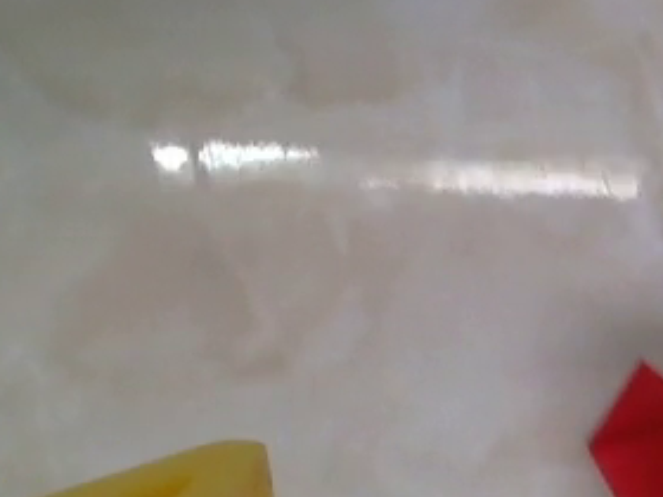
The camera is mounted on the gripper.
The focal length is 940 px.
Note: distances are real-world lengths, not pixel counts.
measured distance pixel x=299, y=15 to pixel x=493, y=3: 34 mm
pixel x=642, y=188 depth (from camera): 168 mm
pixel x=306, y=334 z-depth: 156 mm
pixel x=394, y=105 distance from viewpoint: 152 mm
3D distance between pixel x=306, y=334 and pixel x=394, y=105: 40 mm
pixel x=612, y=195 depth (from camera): 166 mm
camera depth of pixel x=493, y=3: 153 mm
